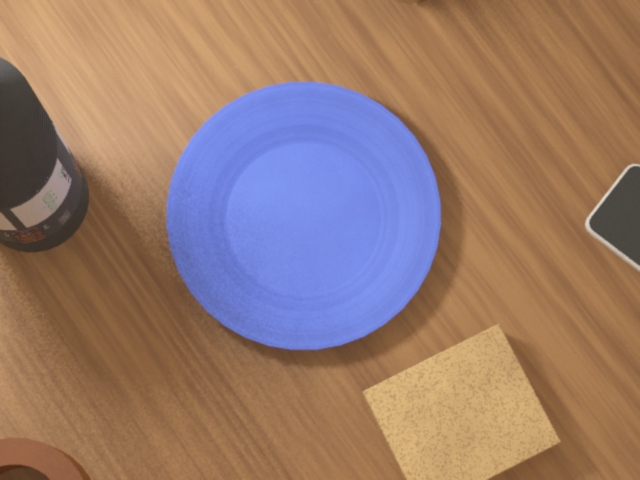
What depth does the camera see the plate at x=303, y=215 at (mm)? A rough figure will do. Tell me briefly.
Around 1202 mm.

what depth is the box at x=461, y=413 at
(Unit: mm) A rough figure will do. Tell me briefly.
Somewhere near 1147 mm.

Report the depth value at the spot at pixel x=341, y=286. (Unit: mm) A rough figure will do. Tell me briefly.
Maybe 1191 mm.

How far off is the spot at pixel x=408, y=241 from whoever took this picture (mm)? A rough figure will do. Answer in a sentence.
I'd estimate 1189 mm.

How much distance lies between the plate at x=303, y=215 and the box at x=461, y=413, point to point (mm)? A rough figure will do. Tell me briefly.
Best guess: 198 mm.

